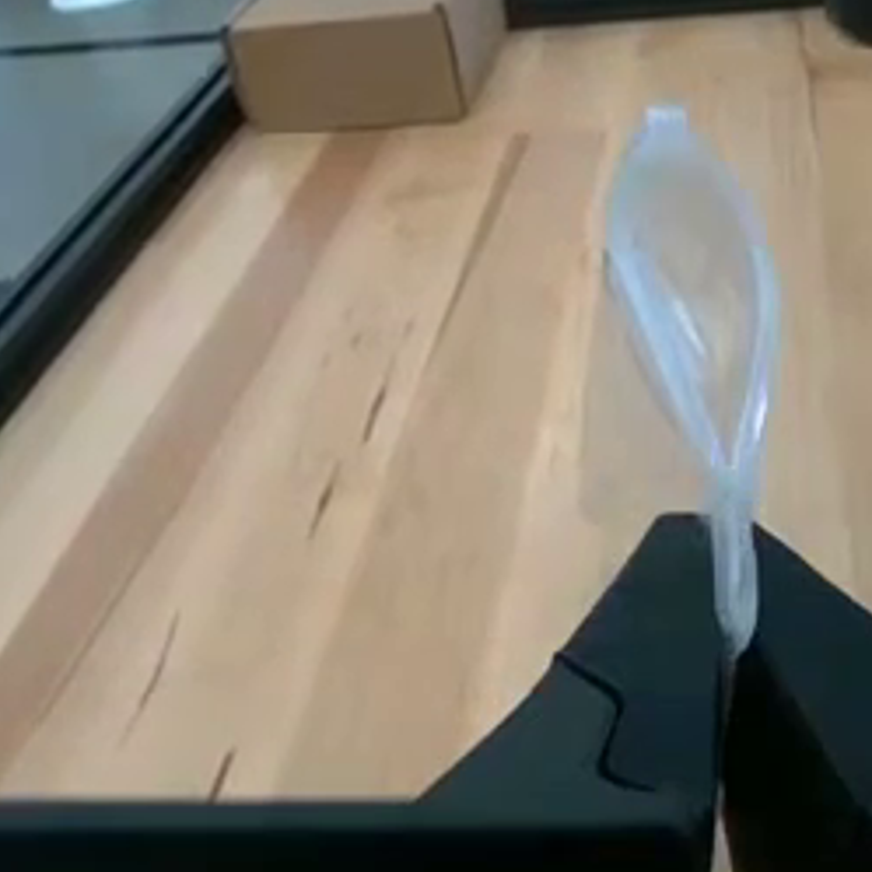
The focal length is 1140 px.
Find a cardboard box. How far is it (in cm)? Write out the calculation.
Position in the image: (362, 40)
Edge pixels: (228, 48), (503, 21)
Size in pixels = √((503 - 228)² + (48 - 21)²) = 276 px
Physical size ≈ 13.1 cm
Distance from the camera = focal length × physical size / size in pixels = 1140 × 13.1 / 276 = 54.1 cm
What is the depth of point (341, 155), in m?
0.50
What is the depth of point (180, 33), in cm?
282.3
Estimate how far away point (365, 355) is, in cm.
38.2
